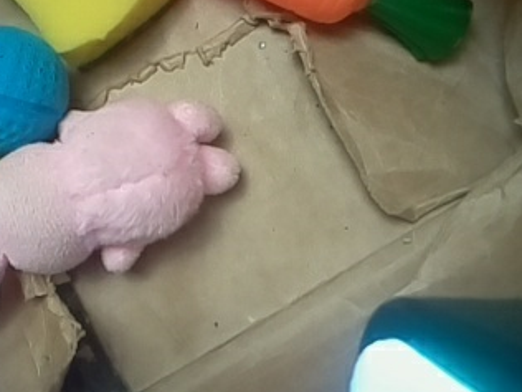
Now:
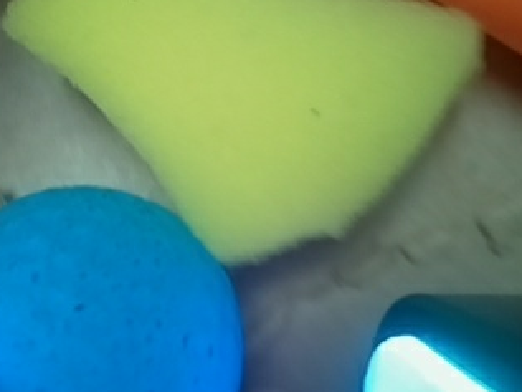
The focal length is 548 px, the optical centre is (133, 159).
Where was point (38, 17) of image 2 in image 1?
out of view
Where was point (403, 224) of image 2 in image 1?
[160, 52]
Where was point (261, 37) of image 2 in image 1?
out of view
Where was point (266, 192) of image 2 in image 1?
[75, 23]
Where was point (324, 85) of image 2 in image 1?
out of view
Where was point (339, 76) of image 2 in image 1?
out of view
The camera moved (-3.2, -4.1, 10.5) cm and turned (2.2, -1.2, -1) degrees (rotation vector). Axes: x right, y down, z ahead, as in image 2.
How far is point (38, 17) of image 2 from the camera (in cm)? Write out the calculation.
In image 1: out of view, so can't triangulate
Depth ≈ 7.6 cm
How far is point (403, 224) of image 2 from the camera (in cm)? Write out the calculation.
In image 1: (160, 52)
Lens distortion: small
Corrected for the turn = (160, 52) rotated by (-2.2, 1.2, 1) degrees = (173, 74)
Shift in x = 173 - 403 = -230 px
Pixels from centre = 173 - 133 = 40 px
Depth = (focal length * move right - pixels from centre * move ahead) / shift = (548 * (-3.2) - 40 * 10.5) / (-230) = (-1753.6 - 420) / (-230) = -2173.6 / (-230) = 9.5 cm
